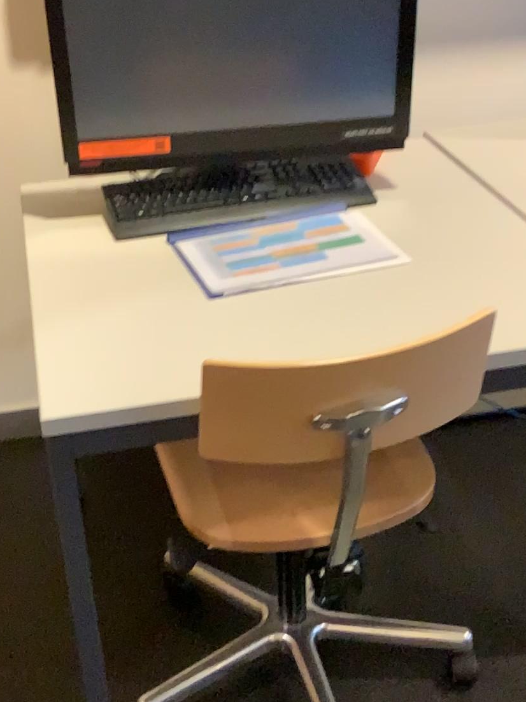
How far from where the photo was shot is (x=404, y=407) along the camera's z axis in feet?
4.07

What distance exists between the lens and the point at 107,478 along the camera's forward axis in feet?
7.45

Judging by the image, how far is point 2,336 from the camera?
7.59 ft

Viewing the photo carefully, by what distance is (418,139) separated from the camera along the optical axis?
6.82 feet

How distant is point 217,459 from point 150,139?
2.13 feet

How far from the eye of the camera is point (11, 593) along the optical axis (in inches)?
77.3

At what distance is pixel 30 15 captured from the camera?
1972 millimetres

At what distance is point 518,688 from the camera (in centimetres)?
175

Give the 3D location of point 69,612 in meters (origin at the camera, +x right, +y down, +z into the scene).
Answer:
(-0.26, 0.35, 1.38)

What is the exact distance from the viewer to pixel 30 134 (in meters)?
2.09

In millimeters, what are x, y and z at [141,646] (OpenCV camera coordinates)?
(-221, 533, 1845)

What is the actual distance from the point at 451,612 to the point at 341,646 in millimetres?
209

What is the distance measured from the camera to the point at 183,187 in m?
1.73

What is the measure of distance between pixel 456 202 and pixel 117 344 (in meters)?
0.69

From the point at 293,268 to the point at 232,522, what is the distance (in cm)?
38

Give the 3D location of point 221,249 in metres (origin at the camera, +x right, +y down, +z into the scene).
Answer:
(-0.06, -0.16, 1.56)
